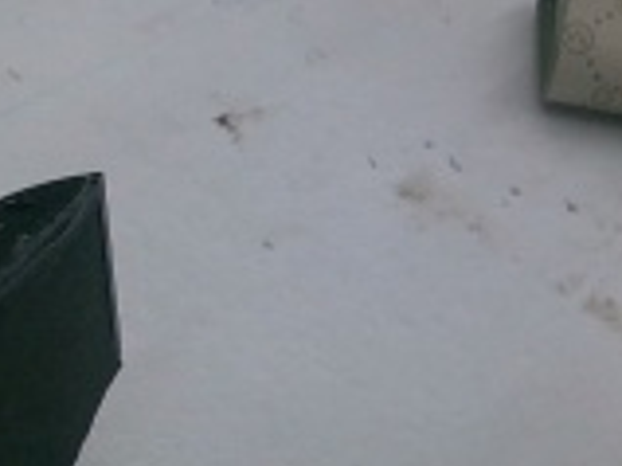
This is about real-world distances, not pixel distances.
**Question:** Distance of the point at 545,405 relative to the point at 432,420?
**Answer:** 0.9 in

**Question:** What's the difference between how far the point at 577,295 is and how far the point at 432,420 is from the camera?
A) 1.6 in B) 1.1 in
**Answer:** B)

**Question:** distance from the point at 577,295 to the point at 428,45?
A) 5.8 in B) 4.1 in
**Answer:** B)

**Question:** closest to cam between the point at 424,166 and the point at 295,350?
A) the point at 424,166 B) the point at 295,350
**Answer:** B)

**Question:** If I'm looking through this camera, how far away is the point at 428,45?
A) 4.4 in B) 6.7 in C) 10.3 in
**Answer:** C)

**Question:** Can you tell how much farther the camera is from the point at 393,256 than from the point at 545,405?
A) 1.0 in B) 1.9 in
**Answer:** A)

